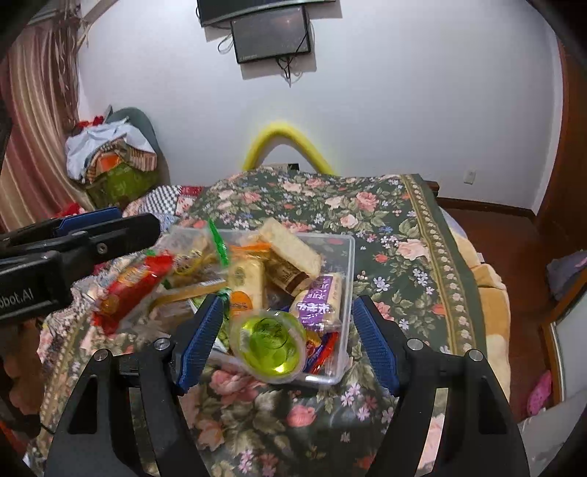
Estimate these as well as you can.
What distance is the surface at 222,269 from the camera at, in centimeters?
approx. 27.4cm
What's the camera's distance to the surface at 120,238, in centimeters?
approx. 8.5cm
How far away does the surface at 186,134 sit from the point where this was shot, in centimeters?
approx. 130.2cm
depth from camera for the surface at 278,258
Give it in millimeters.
approx. 218mm
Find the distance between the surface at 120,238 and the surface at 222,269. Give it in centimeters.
approx. 19.2cm
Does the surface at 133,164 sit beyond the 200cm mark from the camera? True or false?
false
